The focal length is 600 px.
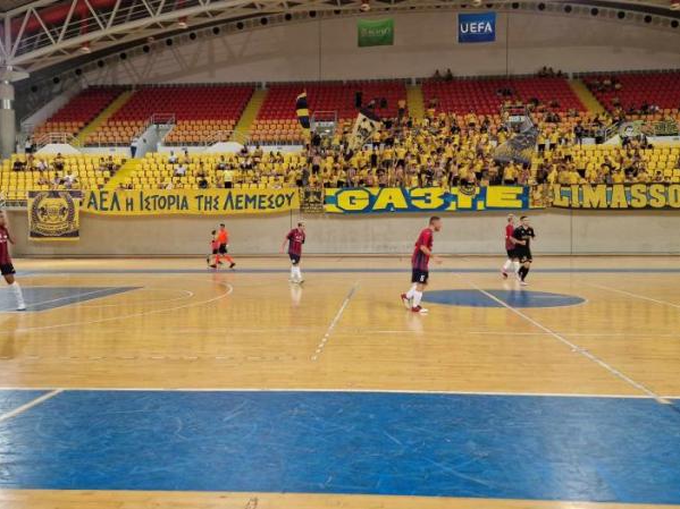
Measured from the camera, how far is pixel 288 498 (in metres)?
3.68

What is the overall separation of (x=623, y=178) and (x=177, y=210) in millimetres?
23857

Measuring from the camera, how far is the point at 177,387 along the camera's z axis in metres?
6.35

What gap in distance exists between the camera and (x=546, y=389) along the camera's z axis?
20.2 feet

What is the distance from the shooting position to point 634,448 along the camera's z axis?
4.45m

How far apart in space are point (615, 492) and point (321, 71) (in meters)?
46.0

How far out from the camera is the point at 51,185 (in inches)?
1351

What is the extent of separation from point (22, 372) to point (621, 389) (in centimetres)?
663

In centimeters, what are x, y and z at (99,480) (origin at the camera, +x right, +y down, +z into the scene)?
(-157, 147, 395)

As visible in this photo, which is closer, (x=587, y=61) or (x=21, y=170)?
(x=21, y=170)

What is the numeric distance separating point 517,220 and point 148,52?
32.9m

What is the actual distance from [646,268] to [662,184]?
9.87 m

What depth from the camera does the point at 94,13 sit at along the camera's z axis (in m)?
35.3

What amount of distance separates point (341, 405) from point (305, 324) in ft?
16.5

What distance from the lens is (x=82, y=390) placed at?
6.22 meters

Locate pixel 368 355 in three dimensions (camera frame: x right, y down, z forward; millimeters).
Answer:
(374, 1332, 7963)

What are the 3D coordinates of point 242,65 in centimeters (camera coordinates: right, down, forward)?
(-767, -1490, 4747)

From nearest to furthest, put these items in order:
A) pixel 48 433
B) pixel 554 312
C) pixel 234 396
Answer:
pixel 48 433
pixel 234 396
pixel 554 312

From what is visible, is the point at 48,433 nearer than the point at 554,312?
Yes

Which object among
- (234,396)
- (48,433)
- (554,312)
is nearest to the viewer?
(48,433)

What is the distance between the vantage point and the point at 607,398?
5.78 meters

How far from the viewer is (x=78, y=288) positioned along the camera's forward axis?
56.0 ft

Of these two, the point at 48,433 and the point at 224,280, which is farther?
the point at 224,280
